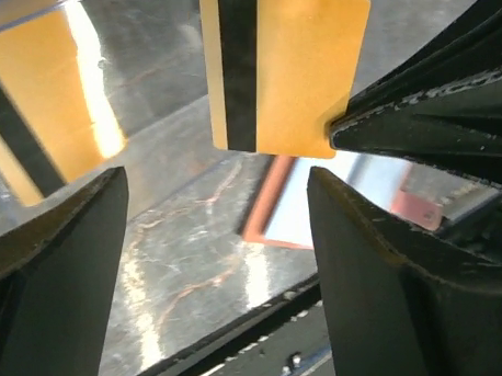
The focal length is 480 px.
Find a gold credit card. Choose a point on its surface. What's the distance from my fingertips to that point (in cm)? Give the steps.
Where the fingertips would meet: at (217, 177), depth ≈ 14.9 cm
Gold credit card: at (282, 36), depth ≈ 15.6 cm
Ahead = object depth - fingertip depth = 15.6 - 14.9 = 0.7 cm
Right of the fingertips ≈ 2.1 cm
Down from the fingertips ≈ -4.5 cm
Distance = √(ahead² + right² + down²) = √(0.7² + 2.1² + (-4.5)²) = 5.0 cm
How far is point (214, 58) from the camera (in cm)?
16.5
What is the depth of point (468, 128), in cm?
16.2
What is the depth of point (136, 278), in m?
0.288
